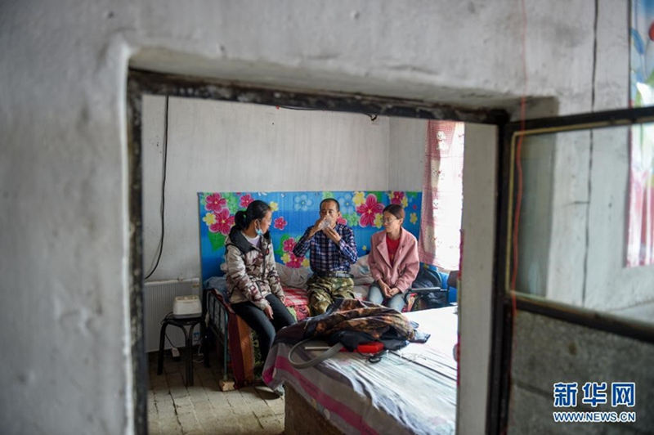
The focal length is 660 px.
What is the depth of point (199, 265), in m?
5.684
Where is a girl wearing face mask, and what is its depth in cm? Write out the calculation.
Pixel: (256, 275)
Opposite edges: (248, 205), (264, 361)
Apparent size = √((264 − 248)² + (361 − 205)²) = 157 px
Real size ≈ 115.3 cm
Distance = focal length × real size / apparent size = 660 × 115.3 / 157 = 484.7 cm
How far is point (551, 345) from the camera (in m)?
2.696
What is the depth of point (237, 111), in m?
5.723
